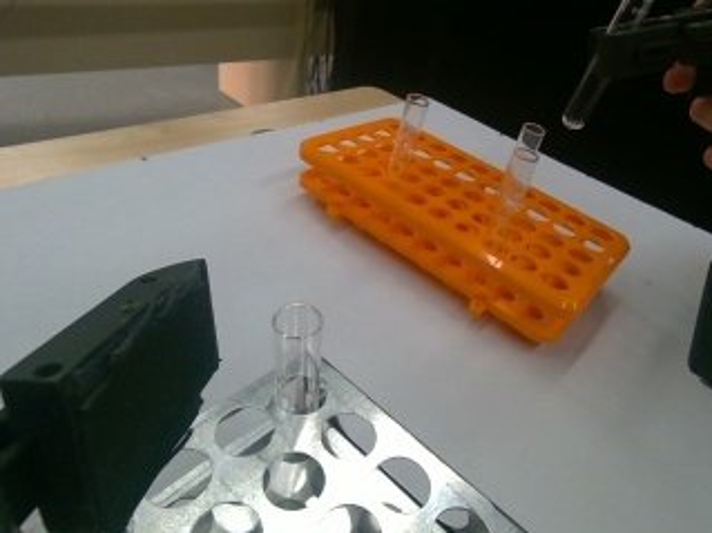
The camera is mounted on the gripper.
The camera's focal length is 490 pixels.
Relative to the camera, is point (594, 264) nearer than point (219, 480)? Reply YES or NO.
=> NO
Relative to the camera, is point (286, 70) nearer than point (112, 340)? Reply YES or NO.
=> NO
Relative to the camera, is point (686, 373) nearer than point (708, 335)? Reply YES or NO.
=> NO
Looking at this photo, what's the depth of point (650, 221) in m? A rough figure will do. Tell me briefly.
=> The depth is 0.48 meters.
